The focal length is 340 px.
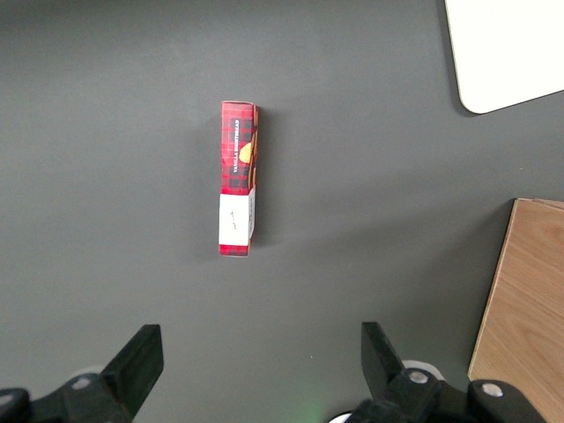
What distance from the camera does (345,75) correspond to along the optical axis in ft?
1.69

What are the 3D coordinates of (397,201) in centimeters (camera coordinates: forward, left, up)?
(56.5, -18.8, 2.4)

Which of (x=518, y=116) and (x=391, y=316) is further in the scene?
(x=391, y=316)

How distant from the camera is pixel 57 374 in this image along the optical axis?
64.8cm

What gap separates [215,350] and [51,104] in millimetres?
494

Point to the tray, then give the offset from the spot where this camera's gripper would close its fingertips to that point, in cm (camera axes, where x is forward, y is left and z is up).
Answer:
(507, 48), offset (34.0, -34.2, 30.1)

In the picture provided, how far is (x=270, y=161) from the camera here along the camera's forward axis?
54.8 cm

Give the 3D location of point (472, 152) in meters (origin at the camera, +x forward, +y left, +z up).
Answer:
(0.545, -0.302, 0.101)

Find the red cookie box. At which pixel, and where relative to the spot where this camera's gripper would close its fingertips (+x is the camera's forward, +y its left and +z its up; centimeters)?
(238, 180), offset (29.6, 5.0, 10.1)

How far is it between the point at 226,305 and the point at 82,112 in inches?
15.44

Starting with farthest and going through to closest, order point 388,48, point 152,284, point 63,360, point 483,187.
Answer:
point 63,360
point 152,284
point 483,187
point 388,48

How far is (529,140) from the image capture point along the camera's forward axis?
0.54 m

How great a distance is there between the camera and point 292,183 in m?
0.56

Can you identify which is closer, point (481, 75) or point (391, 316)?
point (481, 75)

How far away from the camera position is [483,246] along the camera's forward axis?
58.5cm

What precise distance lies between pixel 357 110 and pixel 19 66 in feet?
1.68

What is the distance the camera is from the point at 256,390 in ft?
2.17

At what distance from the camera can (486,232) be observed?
579mm

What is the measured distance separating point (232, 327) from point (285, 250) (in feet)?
0.58
